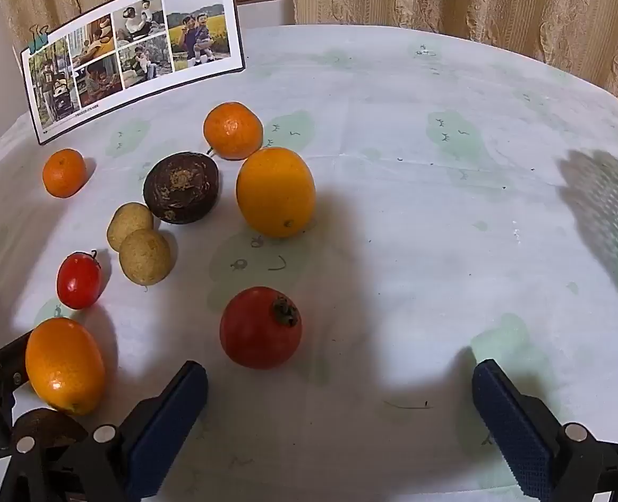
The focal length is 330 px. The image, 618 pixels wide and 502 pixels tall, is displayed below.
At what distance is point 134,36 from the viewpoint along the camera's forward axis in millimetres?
280

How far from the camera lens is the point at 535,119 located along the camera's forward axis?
0.772ft

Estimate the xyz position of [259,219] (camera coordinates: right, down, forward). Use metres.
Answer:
(-0.022, -0.014, 0.142)

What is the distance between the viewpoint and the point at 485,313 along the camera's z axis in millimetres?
120

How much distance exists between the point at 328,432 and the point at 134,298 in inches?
4.24

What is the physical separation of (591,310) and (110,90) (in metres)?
0.480

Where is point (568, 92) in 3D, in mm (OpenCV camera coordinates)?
(341, -226, 297)

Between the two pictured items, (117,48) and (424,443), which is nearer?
(424,443)

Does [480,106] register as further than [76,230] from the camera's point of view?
Yes

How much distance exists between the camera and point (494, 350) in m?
0.109

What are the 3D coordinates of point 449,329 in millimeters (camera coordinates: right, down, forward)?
(55, 31, 117)

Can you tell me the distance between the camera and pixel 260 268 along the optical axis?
14.6 cm

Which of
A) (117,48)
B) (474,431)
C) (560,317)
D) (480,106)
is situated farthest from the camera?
(117,48)

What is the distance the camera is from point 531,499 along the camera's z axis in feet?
0.226

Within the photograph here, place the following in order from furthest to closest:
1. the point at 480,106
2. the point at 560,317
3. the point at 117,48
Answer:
the point at 117,48 > the point at 480,106 > the point at 560,317

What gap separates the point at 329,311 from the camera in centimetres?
12.8

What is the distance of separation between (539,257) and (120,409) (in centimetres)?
20.6

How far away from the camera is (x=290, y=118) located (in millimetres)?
235

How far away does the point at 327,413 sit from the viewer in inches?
4.04

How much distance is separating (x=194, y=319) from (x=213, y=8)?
0.349 meters

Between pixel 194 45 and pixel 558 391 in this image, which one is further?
pixel 194 45

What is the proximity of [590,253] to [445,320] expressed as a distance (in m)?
0.108
